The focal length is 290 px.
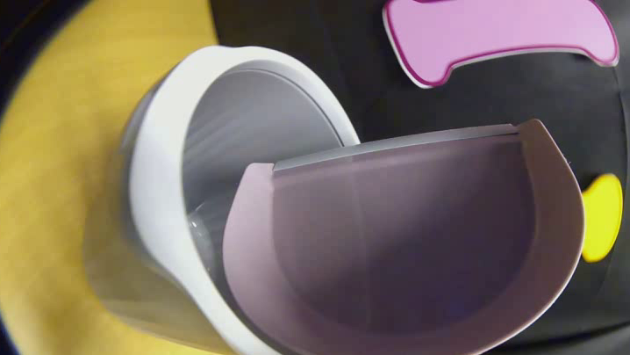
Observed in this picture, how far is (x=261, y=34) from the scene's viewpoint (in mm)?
429

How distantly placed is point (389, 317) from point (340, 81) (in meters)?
0.348

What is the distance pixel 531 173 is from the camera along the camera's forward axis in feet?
0.431

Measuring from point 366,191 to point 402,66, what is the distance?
0.239 meters

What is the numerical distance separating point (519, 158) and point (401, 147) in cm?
7.6

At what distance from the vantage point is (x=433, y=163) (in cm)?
16.0

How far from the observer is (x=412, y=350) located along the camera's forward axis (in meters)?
0.100

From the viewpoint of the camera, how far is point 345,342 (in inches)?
4.65

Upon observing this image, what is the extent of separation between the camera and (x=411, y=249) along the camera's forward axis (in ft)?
0.477

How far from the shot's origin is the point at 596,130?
21.0 cm

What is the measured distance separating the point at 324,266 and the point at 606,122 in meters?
0.373

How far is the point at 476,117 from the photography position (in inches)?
11.69

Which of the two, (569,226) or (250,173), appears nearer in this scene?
(569,226)

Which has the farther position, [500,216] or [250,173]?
[250,173]

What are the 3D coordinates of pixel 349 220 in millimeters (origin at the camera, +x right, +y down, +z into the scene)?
(21, 30, 170)

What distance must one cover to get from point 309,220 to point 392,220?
0.180 feet

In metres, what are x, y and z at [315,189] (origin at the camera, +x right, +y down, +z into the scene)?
(0.000, 0.009, 0.189)

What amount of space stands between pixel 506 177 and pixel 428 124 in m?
0.213

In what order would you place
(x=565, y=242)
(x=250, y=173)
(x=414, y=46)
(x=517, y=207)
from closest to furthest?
(x=565, y=242), (x=517, y=207), (x=250, y=173), (x=414, y=46)

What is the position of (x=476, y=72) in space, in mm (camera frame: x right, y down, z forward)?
(178, -153, 277)

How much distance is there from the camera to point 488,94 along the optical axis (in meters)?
0.279

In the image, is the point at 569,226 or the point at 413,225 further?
the point at 413,225

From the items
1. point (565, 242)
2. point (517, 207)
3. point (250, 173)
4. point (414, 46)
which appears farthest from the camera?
point (414, 46)
